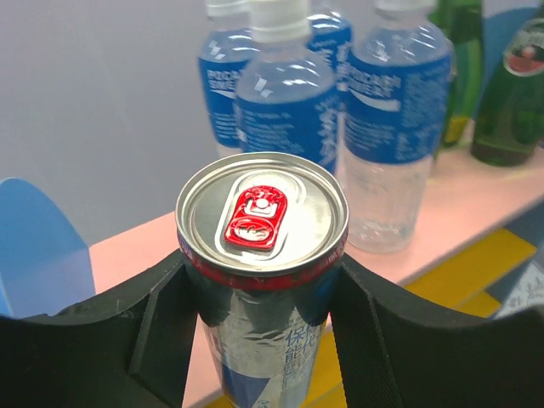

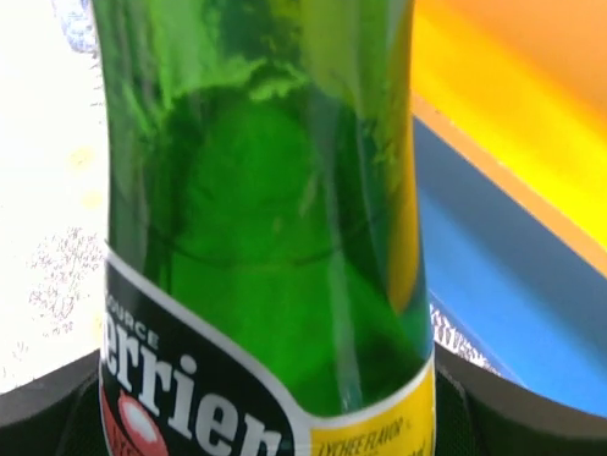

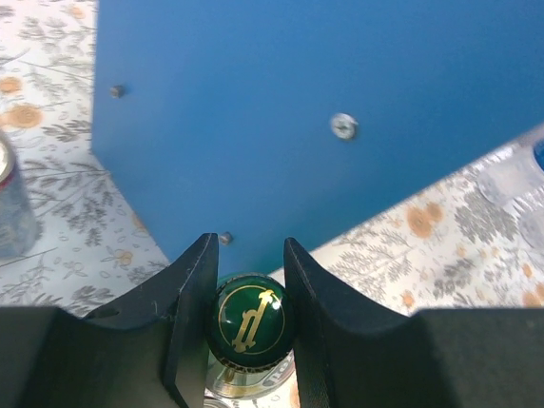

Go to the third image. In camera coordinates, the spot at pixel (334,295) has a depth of 0.087 meters.
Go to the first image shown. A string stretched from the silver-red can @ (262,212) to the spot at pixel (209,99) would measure 0.182 meters.
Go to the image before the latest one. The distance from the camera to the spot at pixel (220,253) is 0.061 meters.
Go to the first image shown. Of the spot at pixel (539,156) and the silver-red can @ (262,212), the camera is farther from the spot at pixel (539,156).
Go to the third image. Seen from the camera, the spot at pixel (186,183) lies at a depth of 0.255 meters.
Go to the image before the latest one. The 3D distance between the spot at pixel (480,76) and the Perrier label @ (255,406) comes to 0.212 meters.
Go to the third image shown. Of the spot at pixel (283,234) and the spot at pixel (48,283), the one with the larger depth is the spot at pixel (48,283).
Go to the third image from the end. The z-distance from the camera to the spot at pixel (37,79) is 0.526 meters.
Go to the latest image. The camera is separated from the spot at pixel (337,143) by 0.147 meters.
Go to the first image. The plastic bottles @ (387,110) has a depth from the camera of 0.205 meters.
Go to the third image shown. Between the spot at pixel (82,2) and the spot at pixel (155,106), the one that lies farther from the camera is the spot at pixel (82,2).
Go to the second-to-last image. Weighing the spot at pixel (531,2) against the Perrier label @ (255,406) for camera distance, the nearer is the Perrier label @ (255,406).
